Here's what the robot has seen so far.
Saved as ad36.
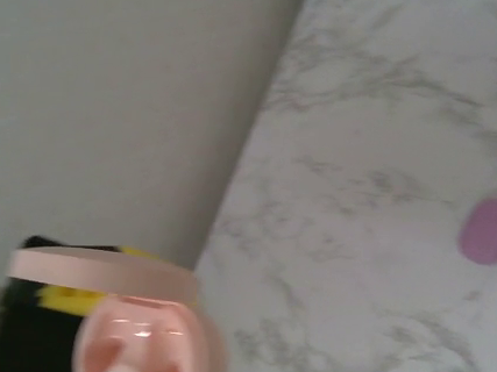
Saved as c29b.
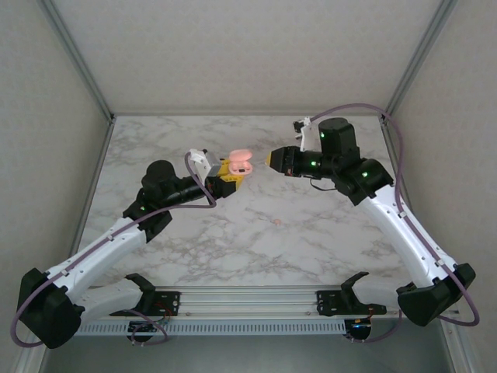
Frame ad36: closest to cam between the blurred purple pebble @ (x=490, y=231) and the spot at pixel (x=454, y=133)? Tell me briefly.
the blurred purple pebble @ (x=490, y=231)
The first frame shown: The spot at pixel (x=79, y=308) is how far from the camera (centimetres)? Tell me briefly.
18.0cm.
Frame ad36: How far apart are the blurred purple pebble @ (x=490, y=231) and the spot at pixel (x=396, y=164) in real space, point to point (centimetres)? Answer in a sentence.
The distance is about 16.1cm.
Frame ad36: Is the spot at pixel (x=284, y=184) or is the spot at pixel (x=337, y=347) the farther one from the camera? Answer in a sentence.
The farther one is the spot at pixel (x=284, y=184).
